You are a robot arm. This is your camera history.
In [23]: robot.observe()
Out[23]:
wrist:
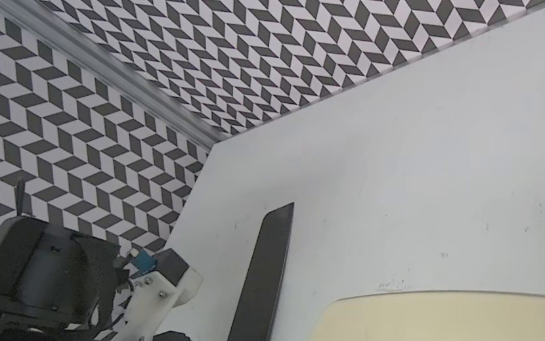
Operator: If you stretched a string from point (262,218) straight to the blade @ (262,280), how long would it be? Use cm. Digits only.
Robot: 9.8
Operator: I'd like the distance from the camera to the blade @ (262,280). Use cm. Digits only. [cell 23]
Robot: 52.3
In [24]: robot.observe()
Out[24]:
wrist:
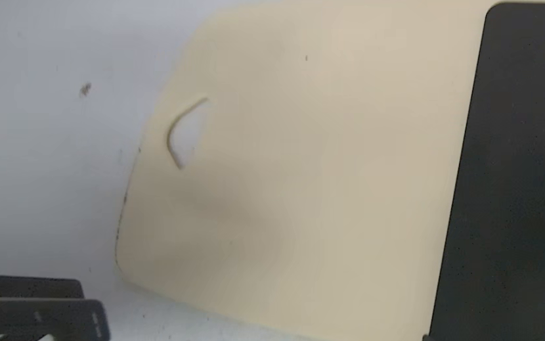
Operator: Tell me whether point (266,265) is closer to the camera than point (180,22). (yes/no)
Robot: Yes
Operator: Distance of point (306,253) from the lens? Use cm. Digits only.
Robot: 23.5
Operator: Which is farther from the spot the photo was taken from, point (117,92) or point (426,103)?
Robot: point (117,92)
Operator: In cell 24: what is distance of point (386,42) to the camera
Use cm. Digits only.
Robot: 26.0
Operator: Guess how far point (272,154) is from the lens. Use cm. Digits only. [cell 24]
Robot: 27.0
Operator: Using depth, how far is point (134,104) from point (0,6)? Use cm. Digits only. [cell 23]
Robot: 21.2
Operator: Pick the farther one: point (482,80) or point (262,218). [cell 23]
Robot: point (262,218)
